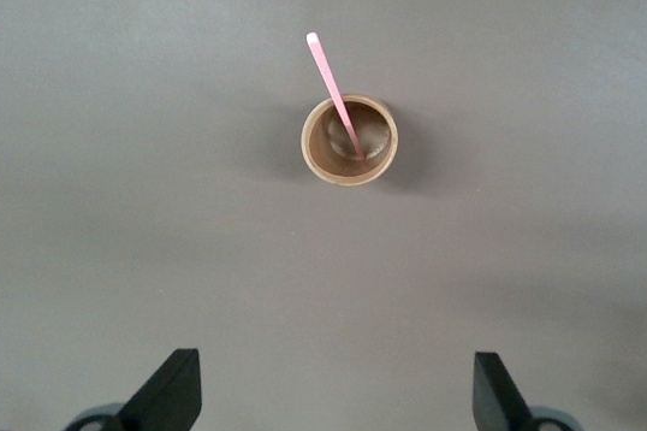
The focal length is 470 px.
Compute the lateral displacement of the pale-pink chopstick located at x=314, y=43 from the center of the fingertips.
A. left by 0.03 m
B. right by 0.03 m
A. left by 0.03 m
Ignoring left-right and up-down, how far ahead of the fingers along the approach axis is the pale-pink chopstick located at x=314, y=43?
A. 0.17 m
B. 0.26 m
C. 0.07 m
D. 0.11 m
A. 0.17 m
